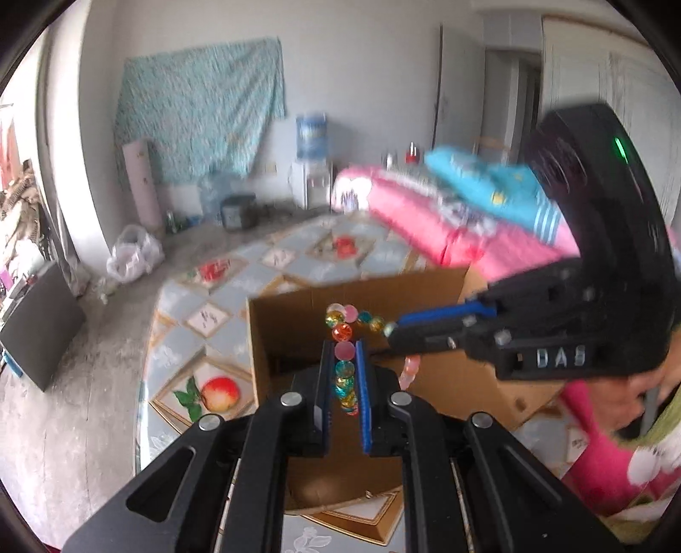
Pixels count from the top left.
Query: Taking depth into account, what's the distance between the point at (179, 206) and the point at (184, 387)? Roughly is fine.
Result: 1.9 metres
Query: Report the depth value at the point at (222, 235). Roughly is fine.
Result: 1.7 metres
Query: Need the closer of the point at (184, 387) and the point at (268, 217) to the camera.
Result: the point at (184, 387)
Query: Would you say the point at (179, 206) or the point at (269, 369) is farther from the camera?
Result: the point at (179, 206)
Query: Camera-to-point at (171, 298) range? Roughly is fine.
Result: 0.4 metres
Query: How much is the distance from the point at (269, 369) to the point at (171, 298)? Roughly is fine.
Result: 0.3 metres
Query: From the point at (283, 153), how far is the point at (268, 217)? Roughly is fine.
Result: 0.5 metres
